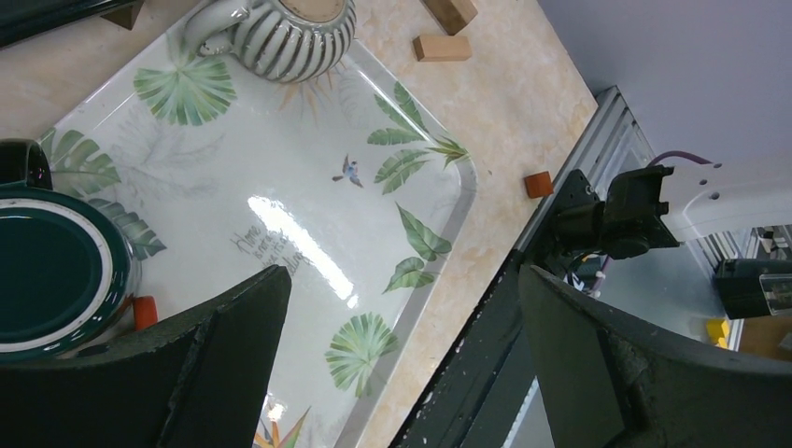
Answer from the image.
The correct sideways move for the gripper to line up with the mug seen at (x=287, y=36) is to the left.
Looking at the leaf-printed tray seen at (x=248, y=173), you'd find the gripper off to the right in this shot.
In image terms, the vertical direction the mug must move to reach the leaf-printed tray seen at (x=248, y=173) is down.
